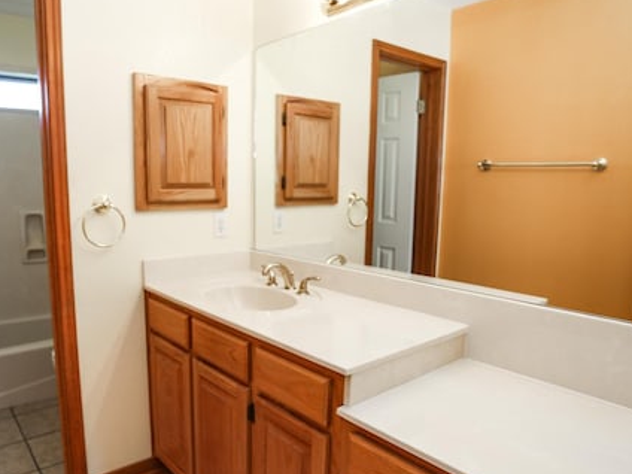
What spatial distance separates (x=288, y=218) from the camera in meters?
2.14

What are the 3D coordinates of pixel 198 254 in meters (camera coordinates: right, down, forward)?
(-0.54, 0.08, 2.06)

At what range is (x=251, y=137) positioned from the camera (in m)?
2.20

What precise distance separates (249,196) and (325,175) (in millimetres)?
427

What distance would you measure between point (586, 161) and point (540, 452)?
746 millimetres

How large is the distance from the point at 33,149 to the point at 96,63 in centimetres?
175

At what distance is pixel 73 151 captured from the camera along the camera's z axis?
166 centimetres

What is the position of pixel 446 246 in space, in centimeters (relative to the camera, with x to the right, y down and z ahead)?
(42, 4, 158)

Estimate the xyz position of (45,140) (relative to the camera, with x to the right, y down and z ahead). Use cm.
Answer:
(-101, -36, 161)

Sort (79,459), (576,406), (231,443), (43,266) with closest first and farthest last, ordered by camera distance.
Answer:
(576,406)
(231,443)
(79,459)
(43,266)

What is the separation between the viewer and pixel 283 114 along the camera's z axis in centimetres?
213

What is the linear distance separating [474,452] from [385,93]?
49.6 inches

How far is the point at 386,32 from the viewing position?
1.71 metres

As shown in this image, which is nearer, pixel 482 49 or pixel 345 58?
pixel 482 49

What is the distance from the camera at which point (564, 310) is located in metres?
1.29

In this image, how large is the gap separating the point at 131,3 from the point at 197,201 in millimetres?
821

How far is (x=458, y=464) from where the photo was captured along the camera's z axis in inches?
34.7

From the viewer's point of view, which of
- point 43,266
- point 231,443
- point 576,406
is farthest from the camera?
point 43,266

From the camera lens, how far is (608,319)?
1228 millimetres

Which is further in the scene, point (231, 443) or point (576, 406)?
point (231, 443)

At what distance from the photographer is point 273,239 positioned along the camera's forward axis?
2191mm

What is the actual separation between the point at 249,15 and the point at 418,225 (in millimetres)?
1292
